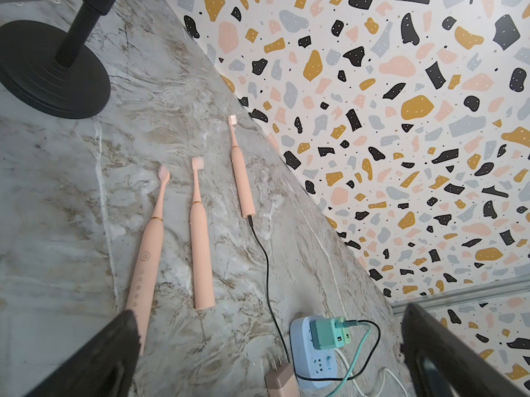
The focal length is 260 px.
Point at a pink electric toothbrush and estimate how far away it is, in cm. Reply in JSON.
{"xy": [199, 223], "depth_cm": 36.7}
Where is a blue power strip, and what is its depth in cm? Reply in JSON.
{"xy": [315, 363], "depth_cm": 42.4}
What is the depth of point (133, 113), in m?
0.378
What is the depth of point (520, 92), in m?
0.544
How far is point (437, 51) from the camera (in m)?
0.534
